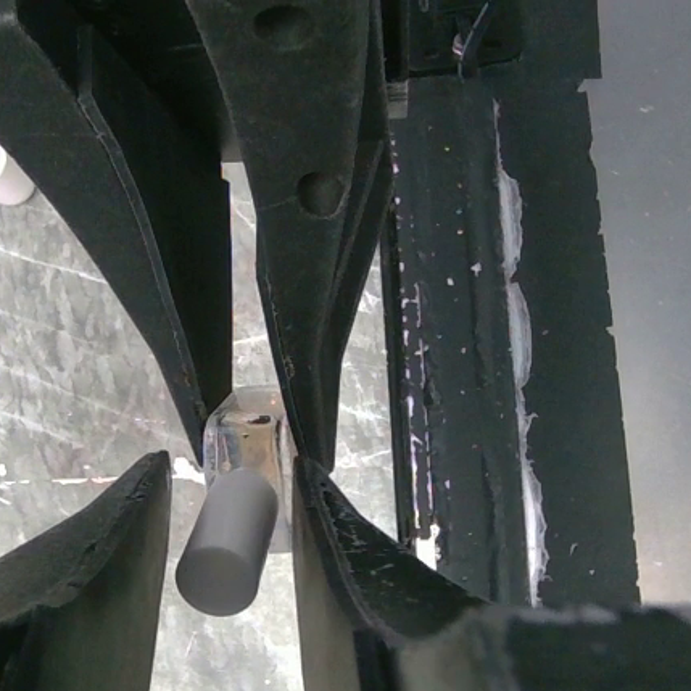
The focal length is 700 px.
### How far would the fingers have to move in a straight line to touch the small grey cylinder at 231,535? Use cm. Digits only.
2.4

